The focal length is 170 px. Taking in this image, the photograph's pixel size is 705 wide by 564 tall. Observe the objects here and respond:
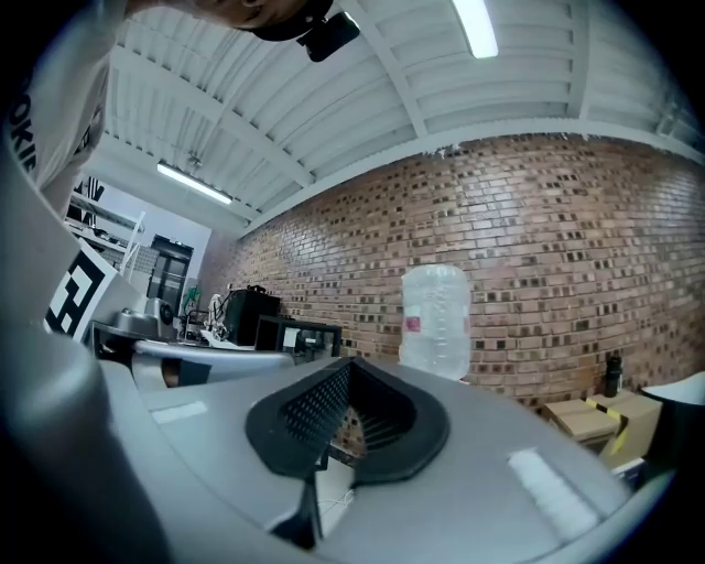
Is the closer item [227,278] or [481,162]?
[481,162]

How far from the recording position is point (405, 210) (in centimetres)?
108.9

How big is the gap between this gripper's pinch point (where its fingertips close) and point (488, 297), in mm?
907

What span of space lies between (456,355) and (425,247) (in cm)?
66.9

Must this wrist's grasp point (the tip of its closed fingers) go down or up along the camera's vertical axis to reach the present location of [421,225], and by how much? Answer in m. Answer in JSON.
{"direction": "up", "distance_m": 0.401}

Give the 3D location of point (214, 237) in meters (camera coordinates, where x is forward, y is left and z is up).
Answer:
(4.365, 4.477, 1.353)

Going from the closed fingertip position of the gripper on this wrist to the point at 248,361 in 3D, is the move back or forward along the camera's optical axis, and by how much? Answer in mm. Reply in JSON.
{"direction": "back", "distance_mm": 26}

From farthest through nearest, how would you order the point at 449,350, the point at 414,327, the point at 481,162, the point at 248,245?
1. the point at 248,245
2. the point at 481,162
3. the point at 414,327
4. the point at 449,350

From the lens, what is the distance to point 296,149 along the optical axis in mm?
1621

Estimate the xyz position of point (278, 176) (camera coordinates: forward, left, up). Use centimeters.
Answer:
(206.6, 108.4, 148.5)

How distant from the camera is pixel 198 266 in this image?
4.383 meters

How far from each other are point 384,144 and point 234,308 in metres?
2.250

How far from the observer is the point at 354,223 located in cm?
133.0

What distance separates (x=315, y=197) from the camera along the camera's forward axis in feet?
5.860

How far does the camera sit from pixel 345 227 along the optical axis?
1374mm

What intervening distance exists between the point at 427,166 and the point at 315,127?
1234 millimetres

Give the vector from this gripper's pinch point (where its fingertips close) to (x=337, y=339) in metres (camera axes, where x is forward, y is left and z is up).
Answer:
(0.852, 0.086, -0.310)

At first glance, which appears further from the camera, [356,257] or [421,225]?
[356,257]

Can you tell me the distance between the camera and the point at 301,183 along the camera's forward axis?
197.3 centimetres

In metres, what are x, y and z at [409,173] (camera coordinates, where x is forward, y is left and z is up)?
(1.151, -0.444, 0.839)

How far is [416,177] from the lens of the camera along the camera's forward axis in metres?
1.101

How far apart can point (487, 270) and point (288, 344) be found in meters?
1.160

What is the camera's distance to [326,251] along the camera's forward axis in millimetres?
1424

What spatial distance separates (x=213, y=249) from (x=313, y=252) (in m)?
4.998

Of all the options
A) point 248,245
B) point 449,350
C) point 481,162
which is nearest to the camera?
point 449,350

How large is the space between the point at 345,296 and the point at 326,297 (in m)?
0.180

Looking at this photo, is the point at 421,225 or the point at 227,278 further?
the point at 227,278
